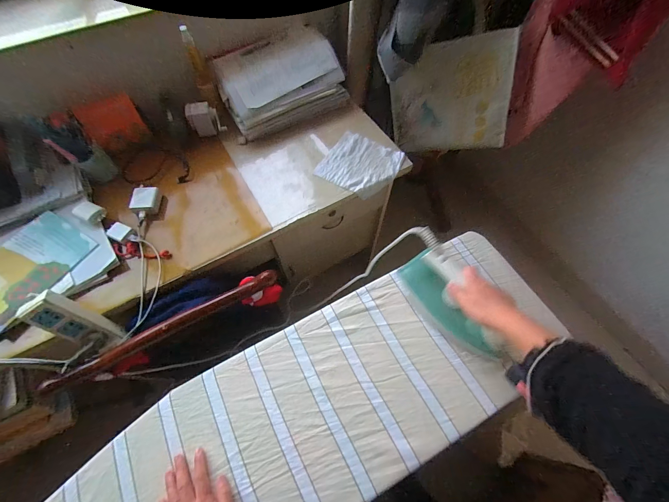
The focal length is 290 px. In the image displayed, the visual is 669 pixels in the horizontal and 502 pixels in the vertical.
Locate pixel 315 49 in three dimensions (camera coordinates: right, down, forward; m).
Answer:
(-0.049, -0.511, 0.741)

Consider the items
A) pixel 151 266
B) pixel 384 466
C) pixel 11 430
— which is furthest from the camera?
pixel 11 430

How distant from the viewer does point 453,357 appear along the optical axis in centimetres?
54.1

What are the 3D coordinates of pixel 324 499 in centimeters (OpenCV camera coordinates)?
(-1.6, 39.1, 45.9)

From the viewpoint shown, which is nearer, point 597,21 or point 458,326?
point 458,326

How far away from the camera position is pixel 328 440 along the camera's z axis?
1.616 ft

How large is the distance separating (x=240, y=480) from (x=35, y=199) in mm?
696

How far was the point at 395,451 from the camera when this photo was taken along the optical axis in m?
0.48

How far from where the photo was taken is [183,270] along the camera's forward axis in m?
0.63

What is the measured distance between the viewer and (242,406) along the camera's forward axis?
1.695 ft

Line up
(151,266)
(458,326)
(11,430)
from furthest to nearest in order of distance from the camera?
1. (11,430)
2. (151,266)
3. (458,326)

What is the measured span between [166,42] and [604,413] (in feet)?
3.18

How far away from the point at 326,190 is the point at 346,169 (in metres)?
0.08

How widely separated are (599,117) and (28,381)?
1528 mm

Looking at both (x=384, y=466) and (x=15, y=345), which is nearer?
(x=384, y=466)

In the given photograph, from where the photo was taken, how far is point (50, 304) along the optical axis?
501 mm

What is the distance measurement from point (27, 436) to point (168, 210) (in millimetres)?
669

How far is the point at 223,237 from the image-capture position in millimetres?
661

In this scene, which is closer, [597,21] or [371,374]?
[371,374]

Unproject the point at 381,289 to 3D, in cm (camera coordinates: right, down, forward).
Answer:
(9.7, 8.1, 60.5)

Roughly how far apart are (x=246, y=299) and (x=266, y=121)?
1.444 feet

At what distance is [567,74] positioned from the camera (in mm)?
746

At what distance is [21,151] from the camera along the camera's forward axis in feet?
1.95
